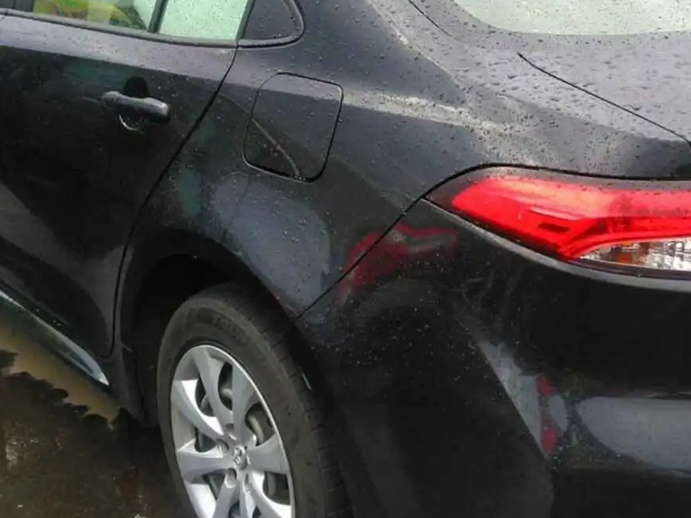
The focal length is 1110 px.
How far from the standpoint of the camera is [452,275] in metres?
1.84

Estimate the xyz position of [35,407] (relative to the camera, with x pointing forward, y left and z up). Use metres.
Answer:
(3.50, 0.91, -0.43)

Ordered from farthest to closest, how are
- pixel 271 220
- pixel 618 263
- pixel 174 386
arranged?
pixel 174 386, pixel 271 220, pixel 618 263

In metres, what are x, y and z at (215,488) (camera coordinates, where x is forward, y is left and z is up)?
(2.58, 0.28, -0.50)

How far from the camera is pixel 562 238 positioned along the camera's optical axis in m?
1.73

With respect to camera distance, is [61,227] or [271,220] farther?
[61,227]

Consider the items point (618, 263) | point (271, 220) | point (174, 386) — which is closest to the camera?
point (618, 263)

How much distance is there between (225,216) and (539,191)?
758 millimetres

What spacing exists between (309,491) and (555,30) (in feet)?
3.29

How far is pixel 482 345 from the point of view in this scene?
1823mm

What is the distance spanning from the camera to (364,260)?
6.49 feet

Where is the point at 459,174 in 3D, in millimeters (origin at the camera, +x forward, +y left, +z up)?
(1845, -190, 141)

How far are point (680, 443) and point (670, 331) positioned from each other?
178 millimetres

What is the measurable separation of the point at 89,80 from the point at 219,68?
20.4 inches

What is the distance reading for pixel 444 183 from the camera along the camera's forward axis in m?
1.86

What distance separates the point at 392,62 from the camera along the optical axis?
6.61 ft

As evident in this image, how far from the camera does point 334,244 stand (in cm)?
204

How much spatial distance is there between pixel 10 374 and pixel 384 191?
212 cm

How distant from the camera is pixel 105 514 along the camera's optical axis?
2993 mm

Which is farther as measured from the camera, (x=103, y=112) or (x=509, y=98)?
(x=103, y=112)

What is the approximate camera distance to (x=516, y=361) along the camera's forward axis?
1793 mm

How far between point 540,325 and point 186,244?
0.93 meters

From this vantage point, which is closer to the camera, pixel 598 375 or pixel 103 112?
pixel 598 375
